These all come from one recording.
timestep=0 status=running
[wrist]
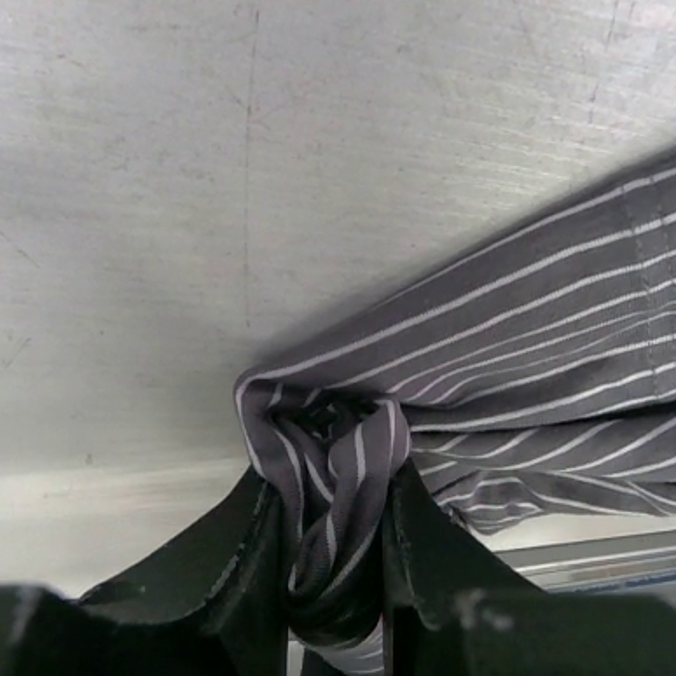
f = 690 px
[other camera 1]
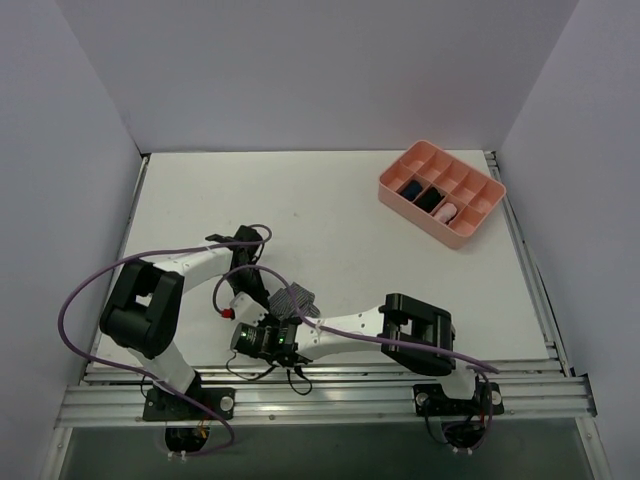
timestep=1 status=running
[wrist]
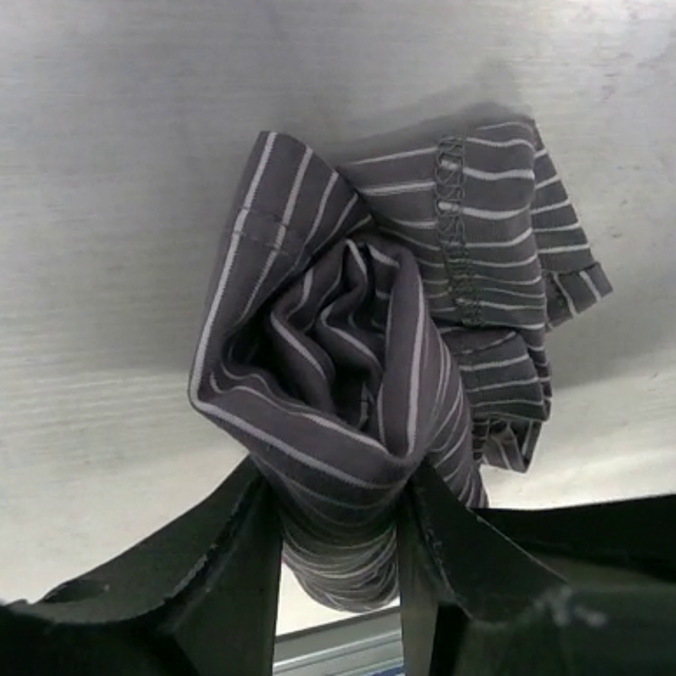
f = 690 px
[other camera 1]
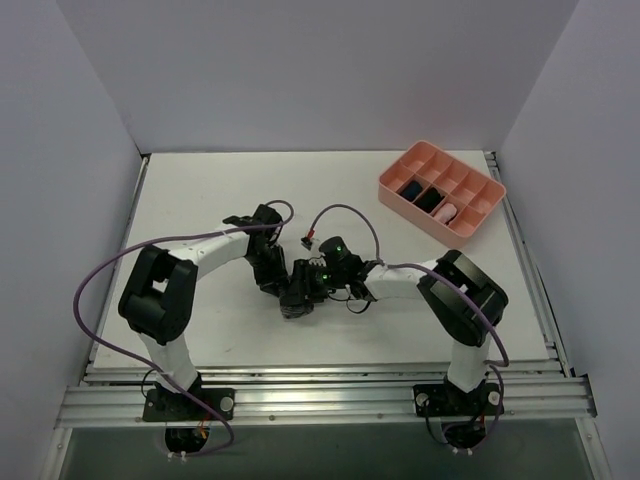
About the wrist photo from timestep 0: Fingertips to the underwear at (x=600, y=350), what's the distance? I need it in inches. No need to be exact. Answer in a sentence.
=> The Euclidean distance from the gripper fingertips to the underwear at (x=600, y=350) is 2 inches.
